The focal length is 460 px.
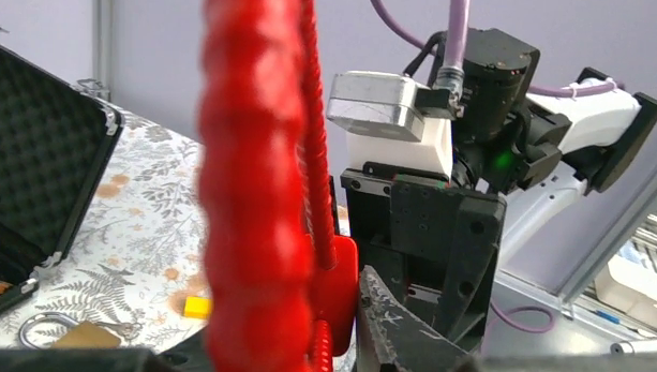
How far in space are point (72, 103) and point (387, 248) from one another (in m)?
0.448

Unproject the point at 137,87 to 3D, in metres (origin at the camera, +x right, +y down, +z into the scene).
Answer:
(-0.403, -0.207, 0.984)

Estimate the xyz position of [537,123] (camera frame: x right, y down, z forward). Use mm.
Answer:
(163, -48, 361)

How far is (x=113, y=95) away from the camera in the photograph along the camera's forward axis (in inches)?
39.89

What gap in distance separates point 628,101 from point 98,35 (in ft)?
3.016

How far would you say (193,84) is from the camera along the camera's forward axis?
938mm

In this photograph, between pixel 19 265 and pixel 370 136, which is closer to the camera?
pixel 370 136

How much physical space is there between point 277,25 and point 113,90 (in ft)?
3.534

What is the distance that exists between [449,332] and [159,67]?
34.51 inches

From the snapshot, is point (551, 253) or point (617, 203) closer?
point (617, 203)

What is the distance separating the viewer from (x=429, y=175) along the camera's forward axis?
249 mm

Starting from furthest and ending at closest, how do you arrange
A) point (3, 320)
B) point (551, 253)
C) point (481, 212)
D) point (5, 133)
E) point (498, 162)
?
1. point (551, 253)
2. point (5, 133)
3. point (3, 320)
4. point (498, 162)
5. point (481, 212)

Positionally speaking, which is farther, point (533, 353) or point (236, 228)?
point (533, 353)

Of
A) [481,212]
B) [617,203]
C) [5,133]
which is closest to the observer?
[481,212]

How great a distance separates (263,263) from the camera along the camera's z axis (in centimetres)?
4.6

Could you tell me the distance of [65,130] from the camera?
548mm

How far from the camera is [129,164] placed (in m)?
0.822

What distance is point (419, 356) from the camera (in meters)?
0.074

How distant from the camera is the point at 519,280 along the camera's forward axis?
0.857m

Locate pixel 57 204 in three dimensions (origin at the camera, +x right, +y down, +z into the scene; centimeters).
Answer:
(-32.7, 2.2, 55.1)

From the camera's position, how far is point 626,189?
74.4 cm

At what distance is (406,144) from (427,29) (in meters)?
0.581
